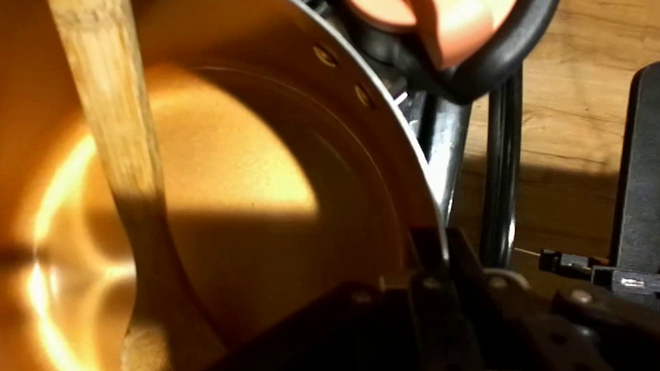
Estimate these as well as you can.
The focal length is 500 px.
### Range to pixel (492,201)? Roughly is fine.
About 37 centimetres

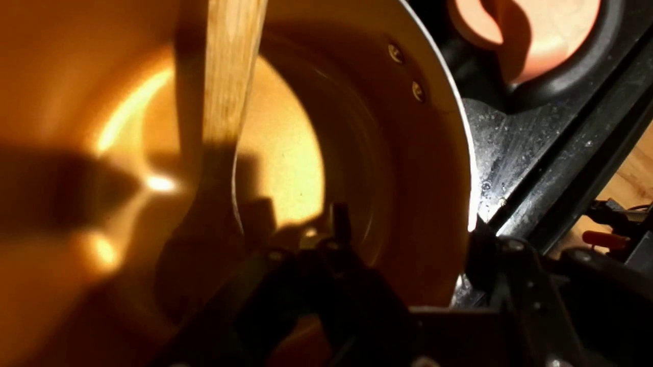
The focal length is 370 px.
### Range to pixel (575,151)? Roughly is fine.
About 29 centimetres

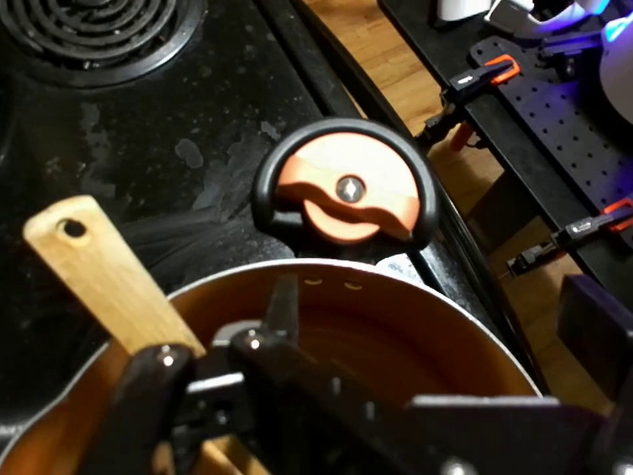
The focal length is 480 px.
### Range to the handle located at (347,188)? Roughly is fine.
About 20 centimetres

